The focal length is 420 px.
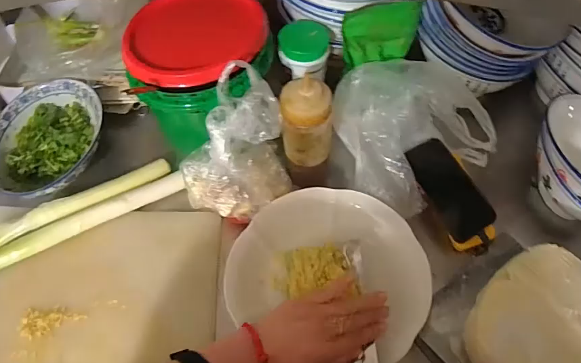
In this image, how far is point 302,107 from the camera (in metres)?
0.442

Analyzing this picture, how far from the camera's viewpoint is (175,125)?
55.8 cm

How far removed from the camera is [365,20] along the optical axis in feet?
1.683

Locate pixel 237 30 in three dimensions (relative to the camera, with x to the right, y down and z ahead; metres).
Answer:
(-0.065, -0.183, 0.482)

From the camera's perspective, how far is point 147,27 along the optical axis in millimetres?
487

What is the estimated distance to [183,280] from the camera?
1.633 feet

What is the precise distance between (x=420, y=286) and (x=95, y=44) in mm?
561

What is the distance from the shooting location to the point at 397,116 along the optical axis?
1.770 ft

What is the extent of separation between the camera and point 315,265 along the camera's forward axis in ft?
1.480

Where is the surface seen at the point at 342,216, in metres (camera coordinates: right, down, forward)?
(0.064, 0.043, 0.507)

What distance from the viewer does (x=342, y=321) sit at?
38.7 cm

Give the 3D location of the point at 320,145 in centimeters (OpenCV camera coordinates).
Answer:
(3.5, -4.1, 48.3)

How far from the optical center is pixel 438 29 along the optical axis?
542mm
